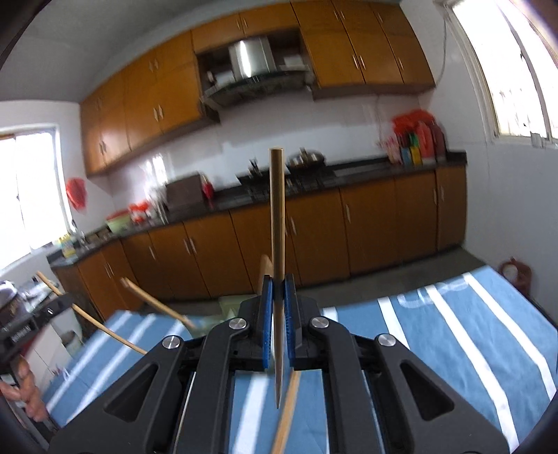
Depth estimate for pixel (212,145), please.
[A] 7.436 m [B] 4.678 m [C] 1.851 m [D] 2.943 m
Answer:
C
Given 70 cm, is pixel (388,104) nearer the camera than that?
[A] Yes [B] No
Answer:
B
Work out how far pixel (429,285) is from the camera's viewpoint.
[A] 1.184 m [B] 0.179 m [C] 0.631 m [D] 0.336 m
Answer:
A
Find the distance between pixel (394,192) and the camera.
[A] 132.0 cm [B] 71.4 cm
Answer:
A
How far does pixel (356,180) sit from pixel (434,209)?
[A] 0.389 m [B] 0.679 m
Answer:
B
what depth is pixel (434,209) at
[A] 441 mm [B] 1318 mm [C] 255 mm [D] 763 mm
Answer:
B
